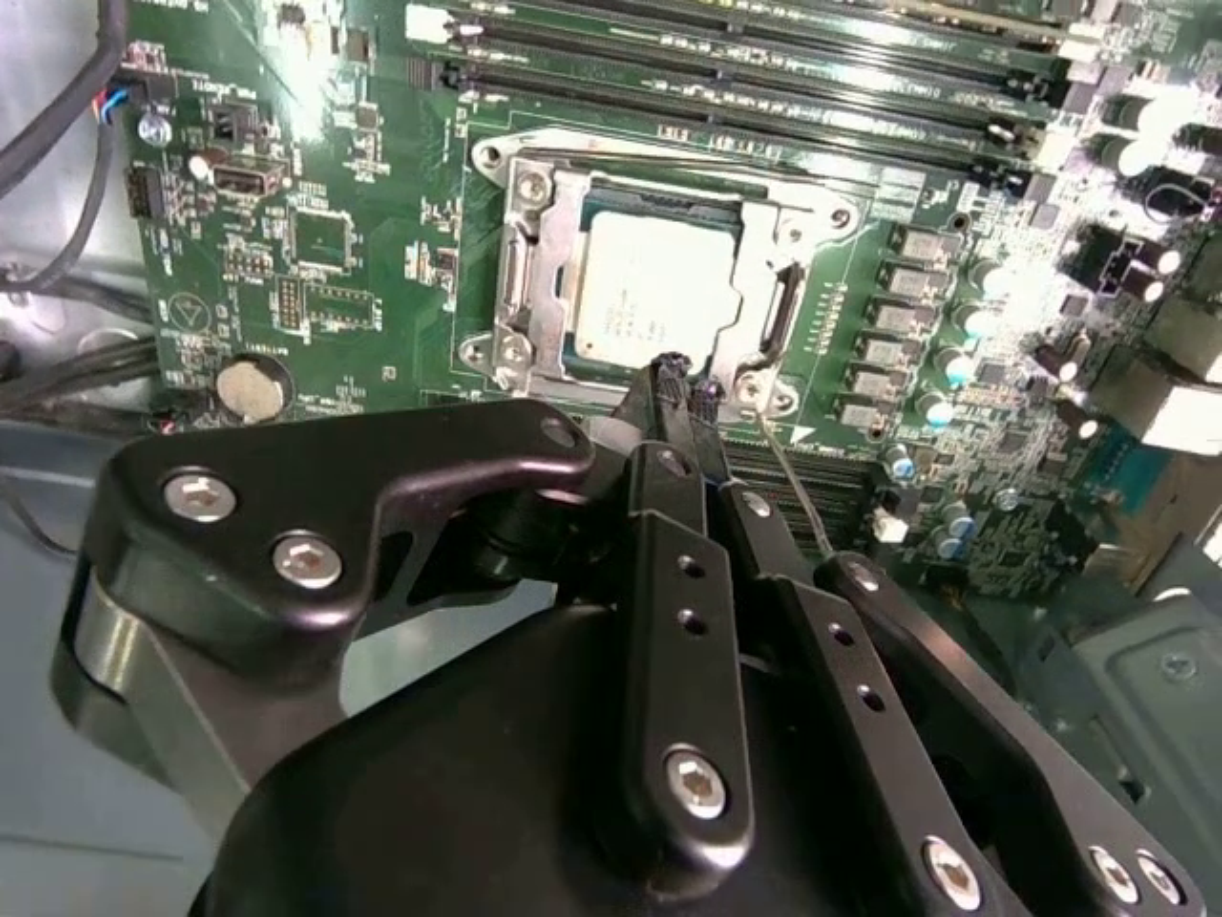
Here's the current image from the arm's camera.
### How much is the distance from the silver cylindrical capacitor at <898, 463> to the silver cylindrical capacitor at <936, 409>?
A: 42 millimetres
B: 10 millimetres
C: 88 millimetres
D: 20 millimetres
D: 20 millimetres

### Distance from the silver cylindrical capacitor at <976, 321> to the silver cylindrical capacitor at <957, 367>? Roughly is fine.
14 millimetres.

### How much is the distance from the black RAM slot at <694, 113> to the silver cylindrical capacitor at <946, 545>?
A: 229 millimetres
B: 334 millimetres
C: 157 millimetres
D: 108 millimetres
C: 157 millimetres

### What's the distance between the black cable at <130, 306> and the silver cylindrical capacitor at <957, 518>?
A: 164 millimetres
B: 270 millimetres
B: 270 millimetres

